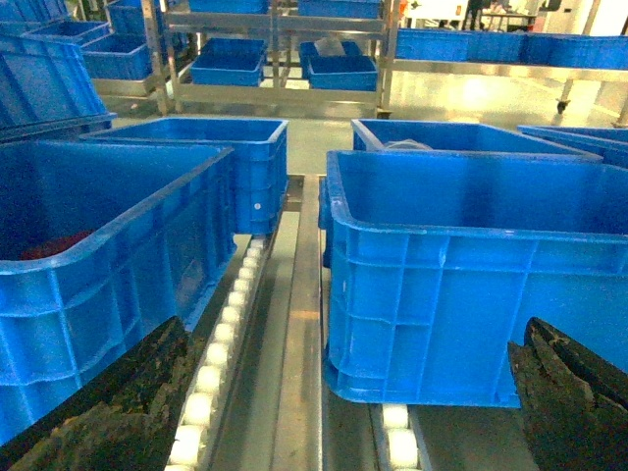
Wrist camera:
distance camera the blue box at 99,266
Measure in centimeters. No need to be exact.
25 centimeters from the camera.
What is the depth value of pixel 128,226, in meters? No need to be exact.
It's 0.29 meters away.
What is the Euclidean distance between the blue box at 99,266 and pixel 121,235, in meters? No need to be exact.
Somewhere around 0.03 meters.
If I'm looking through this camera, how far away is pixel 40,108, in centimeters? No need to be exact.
Looks like 78 centimeters.
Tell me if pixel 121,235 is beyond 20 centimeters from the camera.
yes
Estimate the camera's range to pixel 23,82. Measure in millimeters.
Around 742 millimeters.
